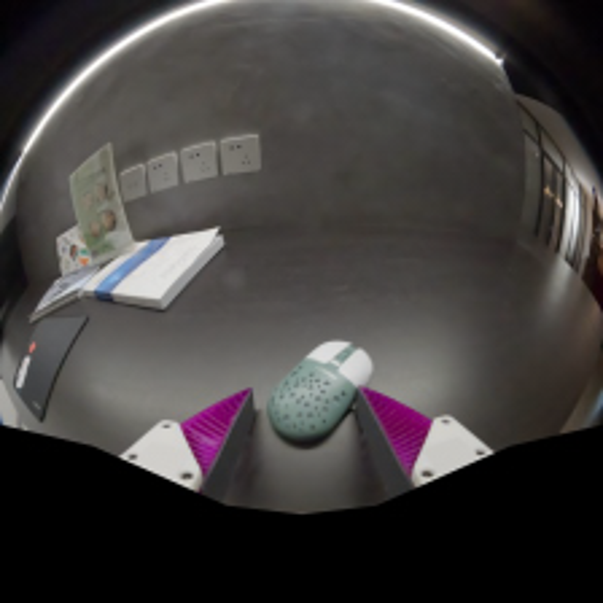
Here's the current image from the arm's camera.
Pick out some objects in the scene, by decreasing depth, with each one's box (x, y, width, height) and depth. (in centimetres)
1. white wall socket: [221, 135, 40, 40], 44.4 cm
2. white wall socket: [180, 143, 38, 40], 44.1 cm
3. white wall socket: [148, 153, 30, 41], 43.9 cm
4. white wall socket: [121, 164, 27, 38], 43.3 cm
5. white book with blue band: [81, 229, 142, 81], 35.7 cm
6. green and white computer mouse: [267, 342, 104, 99], 15.6 cm

